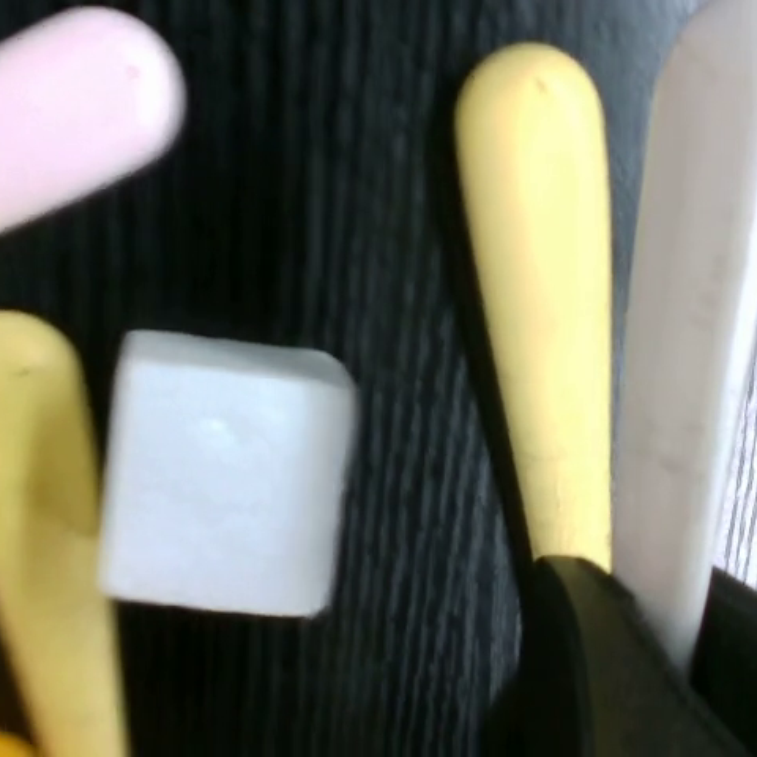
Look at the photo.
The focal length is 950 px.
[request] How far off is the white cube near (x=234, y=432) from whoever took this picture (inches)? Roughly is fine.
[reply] The camera is 5 in from the white cube near (x=234, y=432).
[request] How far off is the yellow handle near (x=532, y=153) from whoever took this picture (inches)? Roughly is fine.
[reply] The camera is 6 in from the yellow handle near (x=532, y=153).
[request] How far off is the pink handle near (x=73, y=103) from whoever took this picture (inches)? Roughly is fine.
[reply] The camera is 5 in from the pink handle near (x=73, y=103).
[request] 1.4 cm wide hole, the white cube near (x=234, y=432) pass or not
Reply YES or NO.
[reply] NO
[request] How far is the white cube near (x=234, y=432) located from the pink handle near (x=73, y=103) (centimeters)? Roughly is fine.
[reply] About 5 cm apart.
